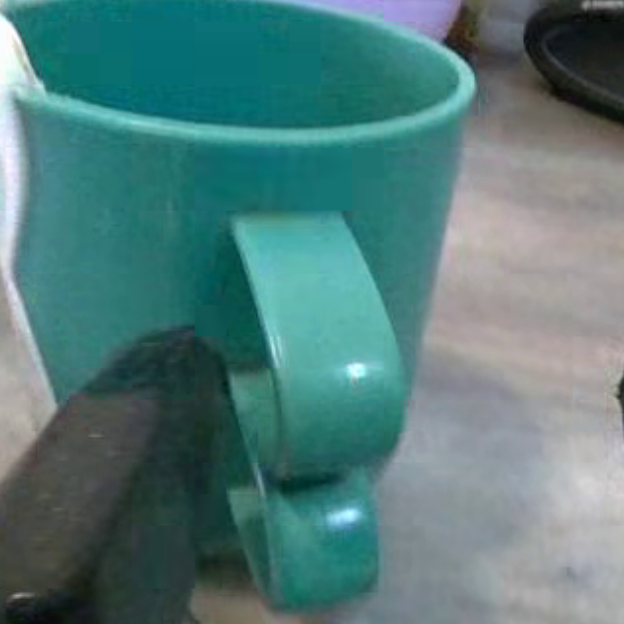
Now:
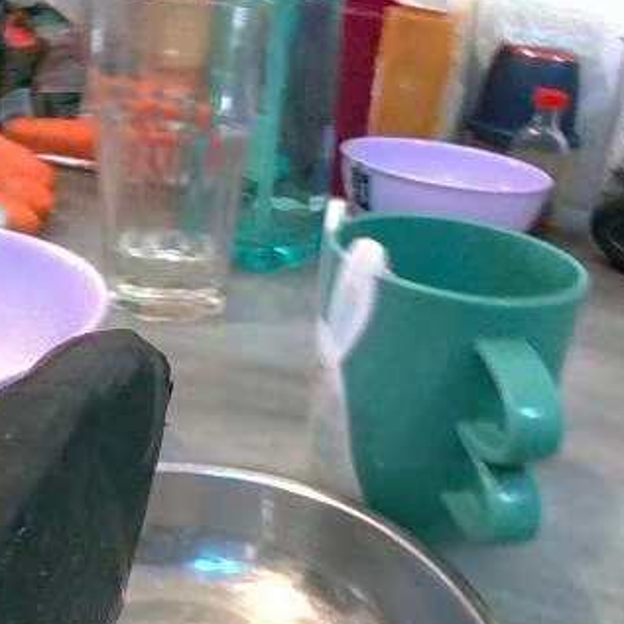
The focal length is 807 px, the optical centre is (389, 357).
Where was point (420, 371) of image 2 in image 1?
[152, 282]
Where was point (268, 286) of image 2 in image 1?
hidden
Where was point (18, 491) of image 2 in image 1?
on the gripper
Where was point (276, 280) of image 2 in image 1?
hidden
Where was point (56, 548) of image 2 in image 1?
on the gripper
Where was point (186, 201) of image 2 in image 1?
out of view
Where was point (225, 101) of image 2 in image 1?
out of view
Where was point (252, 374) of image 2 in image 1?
hidden
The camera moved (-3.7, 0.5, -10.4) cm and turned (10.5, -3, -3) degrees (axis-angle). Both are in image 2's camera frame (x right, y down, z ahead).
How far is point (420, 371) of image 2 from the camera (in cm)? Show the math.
Match in image 1: (152, 282)
Lens distortion: small
Without the rotation = (152, 282) rotated by (-10.5, 3, 3) degrees = (198, 419)
Parallax in x = 198 - 420 = -222 px
Pixels from centre = 198 - 389 = -191 px
Depth = (focal length · move right - pixels from centre · move ahead) / parallax = (807 · (-3.7) - (-191) · (-10.4)) / (-222) = (-2985.9 - 1986.4) / (-222) = -4972.3 / (-222) = 22.4 cm
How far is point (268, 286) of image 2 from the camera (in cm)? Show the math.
Match in image 1: hidden, so can't triangulate
Depth by eye ≈ 45.1 cm
